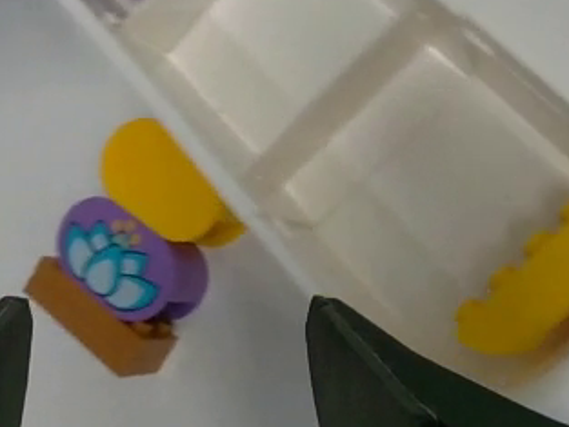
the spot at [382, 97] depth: 28.9cm.
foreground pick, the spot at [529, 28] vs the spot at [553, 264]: The spot at [553, 264].
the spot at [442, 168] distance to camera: 28.0cm.
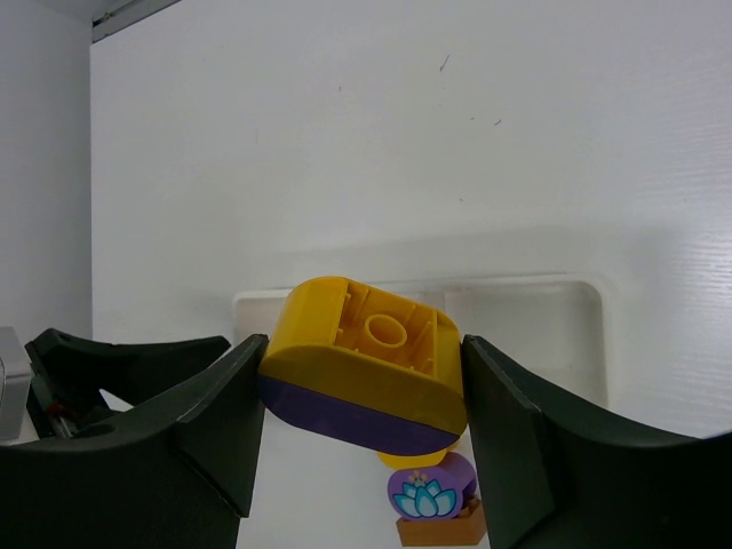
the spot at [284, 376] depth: 12.2cm.
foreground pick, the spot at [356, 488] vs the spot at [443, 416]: The spot at [443, 416].
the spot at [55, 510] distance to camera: 5.1cm.
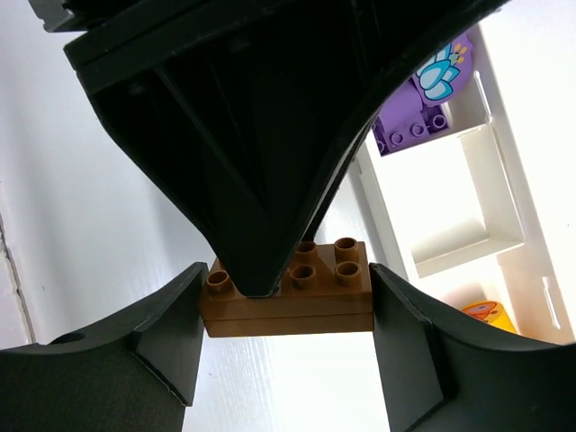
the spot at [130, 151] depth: 8.7cm.
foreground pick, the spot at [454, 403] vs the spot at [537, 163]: The spot at [454, 403].
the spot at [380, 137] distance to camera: 25.7cm.
